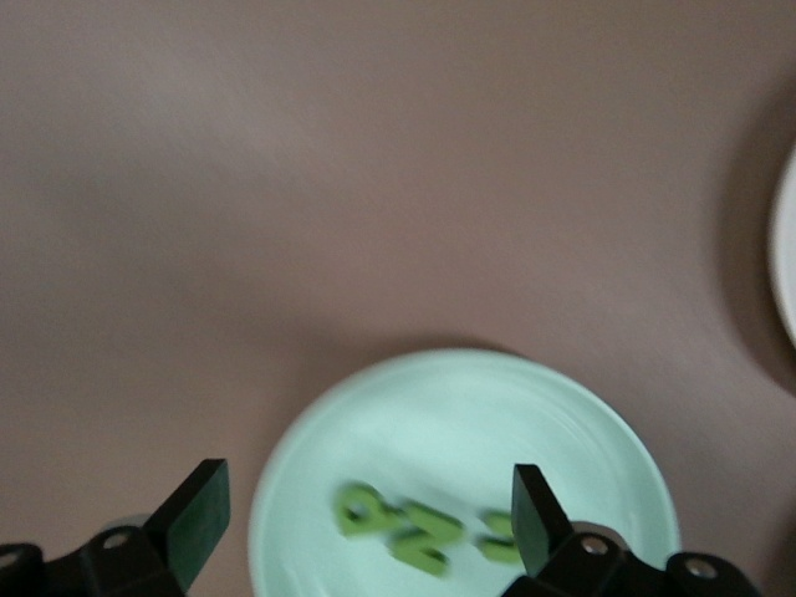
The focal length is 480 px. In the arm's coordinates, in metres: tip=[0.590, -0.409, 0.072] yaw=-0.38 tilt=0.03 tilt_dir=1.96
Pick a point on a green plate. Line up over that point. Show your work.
Green plate: at (429, 429)
Going straight down, the gripper lands at: (384, 423)
Gap right in the picture ≈ 0.022 m
Gap up in the picture ≈ -0.003 m
Picture right, in the arm's axes = (cos(yaw), sin(yaw)) = (cos(-0.38), sin(-0.38)) = (0.929, -0.371)
Picture up, in the arm's axes = (-sin(yaw), cos(yaw)) = (0.371, 0.929)
Move = gap right × picture right + gap up × picture up = 0.022 × (0.929, -0.371) + (-0.003) × (0.371, 0.929) = (0.019, -0.011) m
Target = tip + move = (0.590, -0.409) + (0.019, -0.011) = (0.609, -0.420) m
Distance to move = √(0.019² + (-0.011)²) = 0.022 m
Lined up to begin with (within 0.02 m)? 0.022 ≥ 0.02, so no
